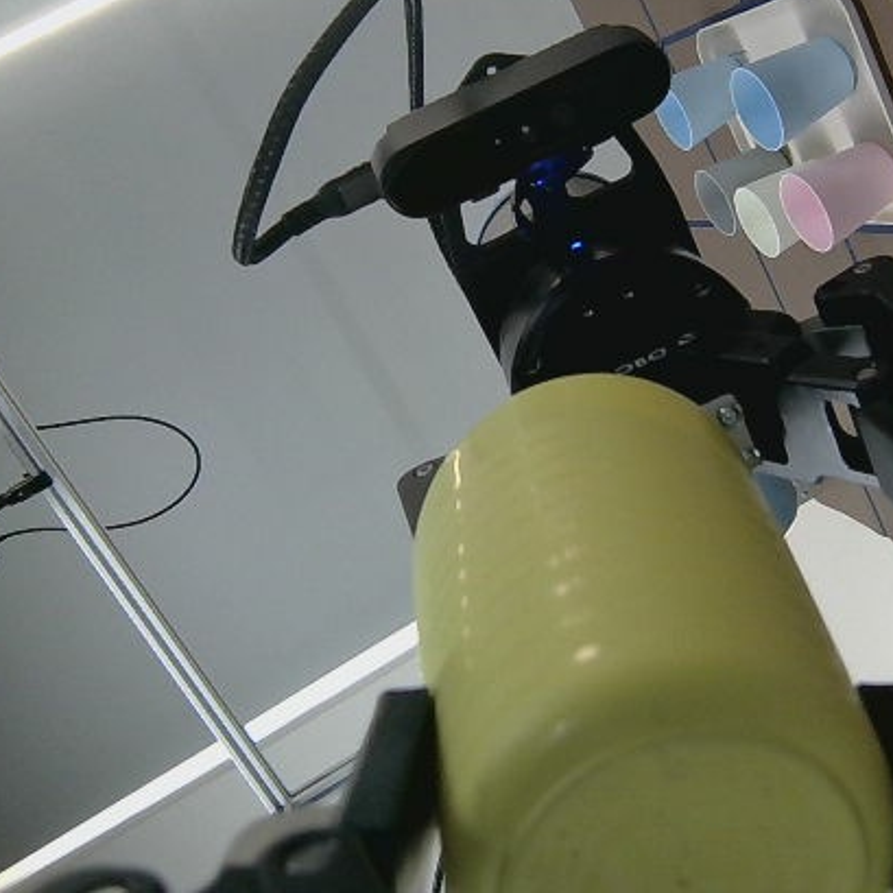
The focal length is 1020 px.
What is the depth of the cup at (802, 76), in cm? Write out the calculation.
Real size ~ 9.9 cm
Opposite edges: (741, 120), (841, 49)
Size in the image = sqrt((841 - 741)**2 + (120 - 49)**2) = 123 px
Distance from the camera = focal length * real size / size in the image = 1020 * 9.9 / 123 = 82.1 cm
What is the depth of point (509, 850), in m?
0.11
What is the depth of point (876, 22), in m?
0.80
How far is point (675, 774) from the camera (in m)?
0.11
